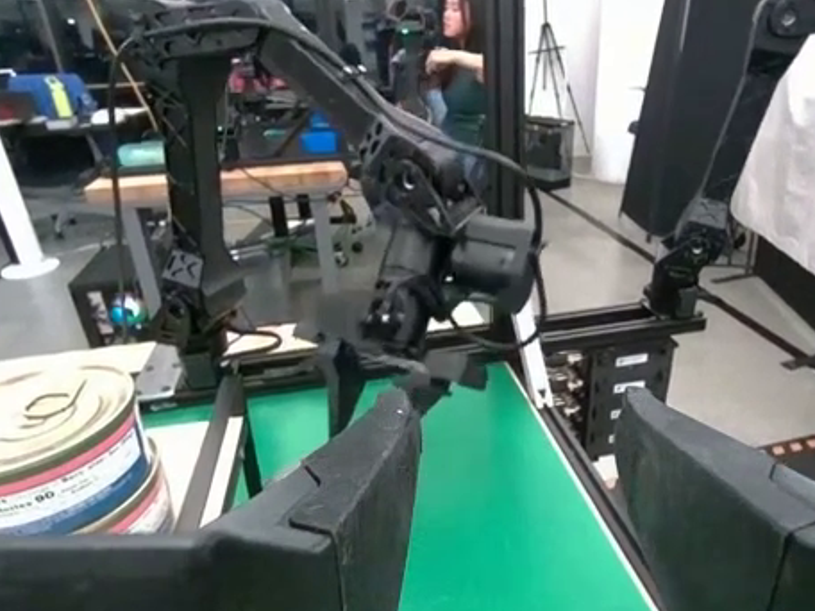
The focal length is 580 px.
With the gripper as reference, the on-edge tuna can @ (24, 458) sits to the left.
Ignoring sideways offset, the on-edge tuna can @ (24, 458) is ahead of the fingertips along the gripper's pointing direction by 10.3 centimeters.
